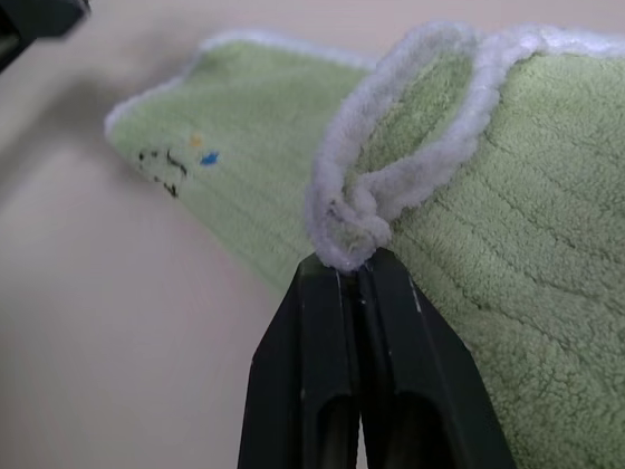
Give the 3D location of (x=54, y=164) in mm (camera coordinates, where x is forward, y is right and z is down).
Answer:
(302, -181, -49)

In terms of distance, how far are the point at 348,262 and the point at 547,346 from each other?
1.53 inches

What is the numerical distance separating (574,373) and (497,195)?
4.3 cm

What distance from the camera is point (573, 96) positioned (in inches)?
4.48

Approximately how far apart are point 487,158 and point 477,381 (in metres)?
0.07

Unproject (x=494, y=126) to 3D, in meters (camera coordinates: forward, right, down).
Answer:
(0.115, 0.047, -0.028)

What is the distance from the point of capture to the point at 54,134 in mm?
326

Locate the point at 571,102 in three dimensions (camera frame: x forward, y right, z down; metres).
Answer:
(0.113, 0.066, -0.034)

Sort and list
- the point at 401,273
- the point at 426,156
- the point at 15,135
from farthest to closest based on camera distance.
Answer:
1. the point at 15,135
2. the point at 426,156
3. the point at 401,273

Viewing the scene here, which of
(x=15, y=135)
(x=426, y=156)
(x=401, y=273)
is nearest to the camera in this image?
(x=401, y=273)

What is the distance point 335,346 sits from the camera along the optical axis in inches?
2.49

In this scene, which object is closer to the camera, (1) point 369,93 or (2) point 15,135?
(1) point 369,93

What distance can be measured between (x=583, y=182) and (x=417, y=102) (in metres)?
0.04

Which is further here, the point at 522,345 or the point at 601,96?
the point at 601,96

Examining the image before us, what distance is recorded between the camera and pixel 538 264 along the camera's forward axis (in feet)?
0.30

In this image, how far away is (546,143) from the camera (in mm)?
108

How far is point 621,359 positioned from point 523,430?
0.067 feet

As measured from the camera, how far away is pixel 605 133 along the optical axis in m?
0.10

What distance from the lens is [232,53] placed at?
0.810 feet

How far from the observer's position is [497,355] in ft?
0.27

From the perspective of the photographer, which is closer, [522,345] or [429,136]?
[522,345]

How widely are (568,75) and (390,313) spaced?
0.09m

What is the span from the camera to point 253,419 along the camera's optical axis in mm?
59
